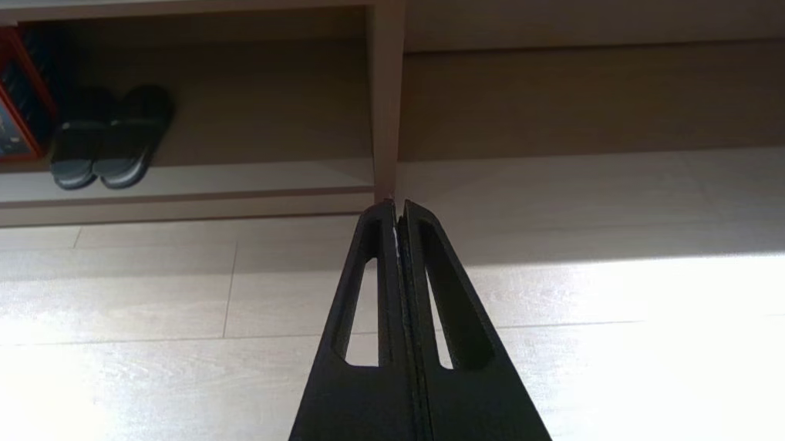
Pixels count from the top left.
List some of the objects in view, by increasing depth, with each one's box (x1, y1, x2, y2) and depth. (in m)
- black slipper: [50, 87, 116, 190], 0.983 m
- black slipper: [93, 86, 174, 189], 0.986 m

